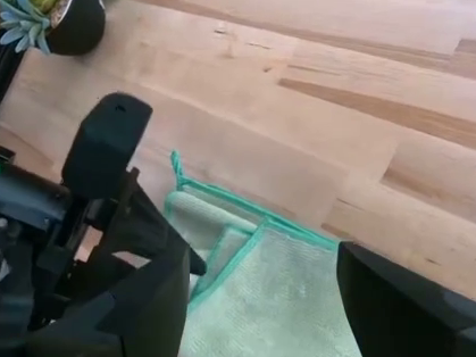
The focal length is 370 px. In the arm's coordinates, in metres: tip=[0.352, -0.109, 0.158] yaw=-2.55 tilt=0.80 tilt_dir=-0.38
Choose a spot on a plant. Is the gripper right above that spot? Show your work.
Plant: at (15, 8)
Going straight down, the gripper lands at: (374, 282)
Offset right in the image ≈ -0.299 m
Offset up in the image ≈ 0.272 m
Image right, in the arm's axes = (cos(yaw), sin(yaw)) = (cos(-2.55), sin(-2.55)) = (-0.830, -0.558)
Image up, in the arm's axes = (-sin(yaw), cos(yaw)) = (0.558, -0.830)
Move = offset right * image right + offset up * image up = -0.299 * (-0.830, -0.558) + 0.272 * (0.558, -0.830) = (0.400, -0.059) m
Target = tip + move = (0.352, -0.109) + (0.400, -0.059) = (0.752, -0.168) m
Distance to move = sqrt(0.400^2 + (-0.059)^2) = 0.404 m
Lined up (within 0.02 m)? 0.404 >= 0.02, so no
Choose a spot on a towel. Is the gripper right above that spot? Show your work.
Towel: at (267, 334)
Going straight down, the gripper lands at: (374, 282)
Offset right in the image ≈ -0.080 m
Offset up in the image ≈ -0.037 m
Image right, in the arm's axes = (cos(yaw), sin(yaw)) = (cos(-2.55), sin(-2.55)) = (-0.830, -0.558)
Image up, in the arm's axes = (-sin(yaw), cos(yaw)) = (0.558, -0.830)
Move = offset right * image right + offset up * image up = -0.080 * (-0.830, -0.558) + (-0.037) * (0.558, -0.830) = (0.046, 0.075) m
Target = tip + move = (0.352, -0.109) + (0.046, 0.075) = (0.398, -0.034) m
Distance to move = sqrt(0.046^2 + 0.075^2) = 0.088 m
Lined up (within 0.02 m)? 0.088 >= 0.02, so no
